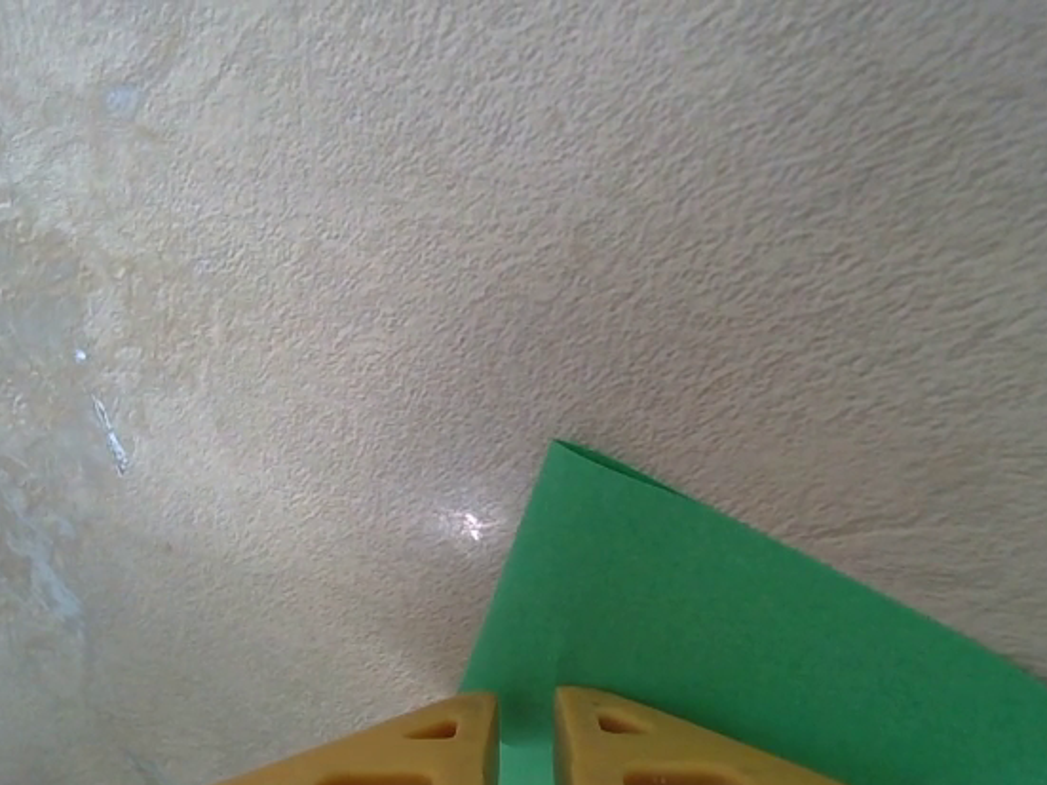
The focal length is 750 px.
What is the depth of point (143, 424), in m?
0.103
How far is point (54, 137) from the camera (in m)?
0.088
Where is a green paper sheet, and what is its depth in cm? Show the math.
Pixel: (635, 593)
Opposite edges: (466, 677), (1030, 677)
Apparent size = 1030 - 466 = 564 px
Real size ≈ 5.9 cm
Distance = focal length × real size / apparent size = 750 × 5.9 / 564 = 7.8 cm
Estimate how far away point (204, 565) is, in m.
0.110
